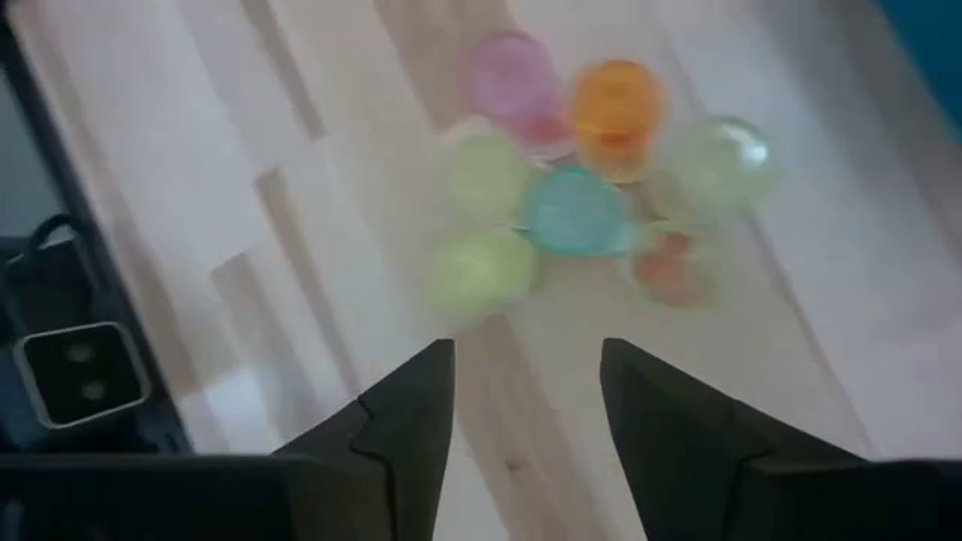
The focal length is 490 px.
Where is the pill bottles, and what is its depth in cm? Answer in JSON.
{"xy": [579, 182], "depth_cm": 11.9}
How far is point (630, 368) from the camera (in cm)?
9.0
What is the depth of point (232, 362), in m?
0.229
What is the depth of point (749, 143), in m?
0.109
